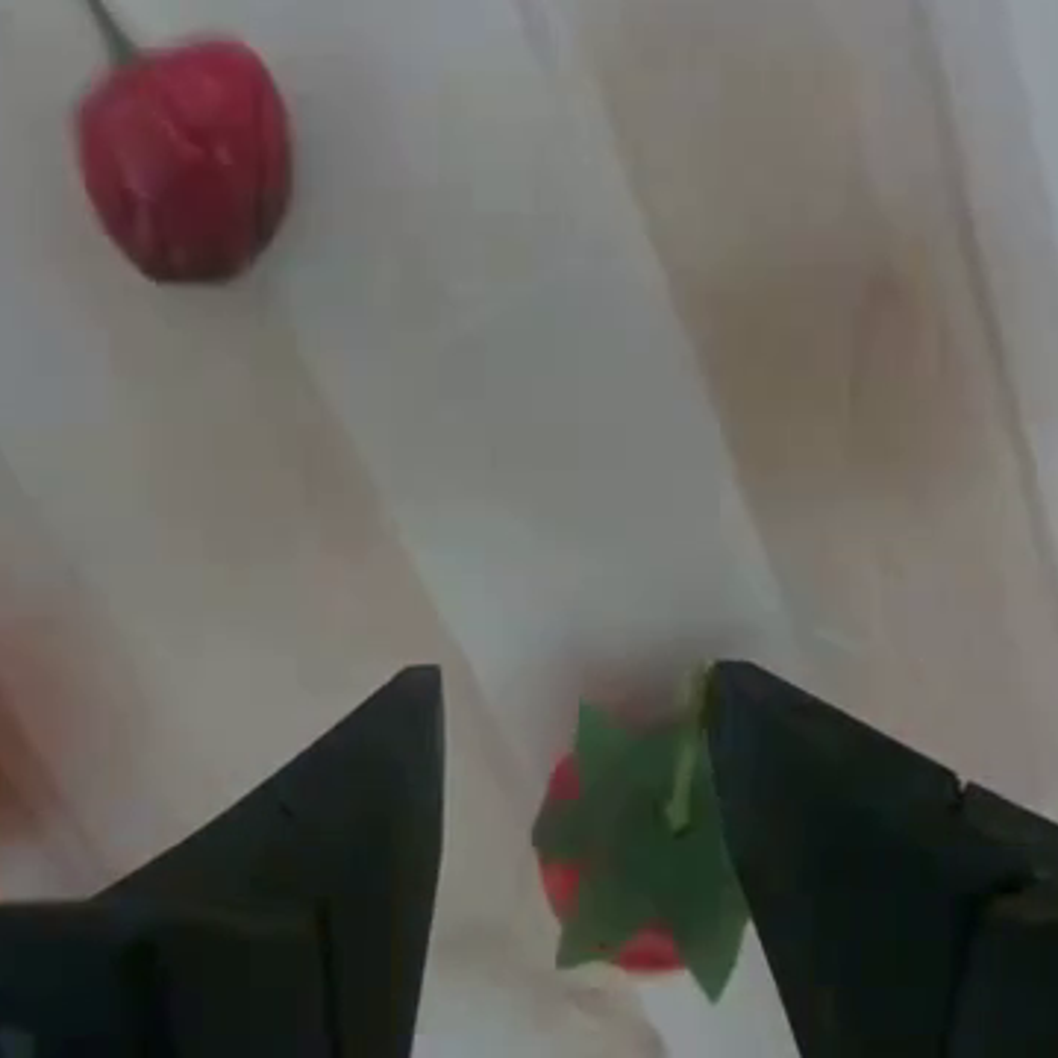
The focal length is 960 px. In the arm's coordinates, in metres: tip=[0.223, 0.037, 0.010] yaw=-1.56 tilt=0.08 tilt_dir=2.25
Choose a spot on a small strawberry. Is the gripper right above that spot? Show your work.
Small strawberry: at (639, 853)
Where the gripper would land: (575, 598)
Offset right in the image: about 0.008 m
Offset up in the image: about -0.022 m
Image right, in the arm's axes = (cos(yaw), sin(yaw)) = (cos(-1.56), sin(-1.56)) = (0.011, -1.000)
Image up, in the arm's axes = (-sin(yaw), cos(yaw)) = (1.000, 0.011)
Move = offset right * image right + offset up * image up = 0.008 * (0.011, -1.000) + (-0.022) * (1.000, 0.011) = (-0.022, -0.008) m
Goal = tip + move = (0.223, 0.037) + (-0.022, -0.008) = (0.201, 0.029) m
Length of the move = sqrt((-0.022)^2 + (-0.008)^2) = 0.023 m
Lined up (within 0.02 m)? 0.023 >= 0.02, so no
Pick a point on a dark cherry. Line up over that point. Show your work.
Dark cherry: at (180, 157)
Where the gripper would land: (575, 598)
Offset right in the image: about -0.041 m
Offset up in the image: about 0.057 m
Image right, in the arm's axes = (cos(yaw), sin(yaw)) = (cos(-1.56), sin(-1.56)) = (0.011, -1.000)
Image up, in the arm's axes = (-sin(yaw), cos(yaw)) = (1.000, 0.011)
Move = offset right * image right + offset up * image up = -0.041 * (0.011, -1.000) + 0.057 * (1.000, 0.011) = (0.057, 0.042) m
Goal = tip + move = (0.223, 0.037) + (0.057, 0.042) = (0.280, 0.079) m
Length of the move = sqrt(0.057^2 + 0.042^2) = 0.071 m
Lined up before moving (within 0.02 m)? 0.071 >= 0.02, so no
